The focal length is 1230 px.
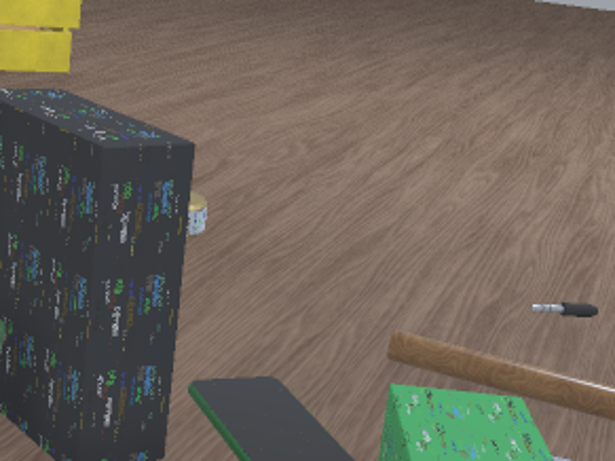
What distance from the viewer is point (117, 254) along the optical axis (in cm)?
71.1

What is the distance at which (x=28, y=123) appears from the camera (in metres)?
0.75

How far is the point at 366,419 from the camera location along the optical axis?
2.883 feet

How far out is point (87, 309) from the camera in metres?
0.71

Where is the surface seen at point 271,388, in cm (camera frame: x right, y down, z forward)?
(-2.7, 11.4, 89.0)

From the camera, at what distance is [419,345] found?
0.97m

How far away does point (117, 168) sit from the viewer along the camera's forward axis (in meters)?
0.69

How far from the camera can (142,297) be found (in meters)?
0.73

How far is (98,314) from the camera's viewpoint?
71.4cm

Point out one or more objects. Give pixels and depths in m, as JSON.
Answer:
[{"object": "phone", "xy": [271, 432], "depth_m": 0.819}]

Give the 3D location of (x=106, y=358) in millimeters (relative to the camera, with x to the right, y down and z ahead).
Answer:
(-120, 76, 727)
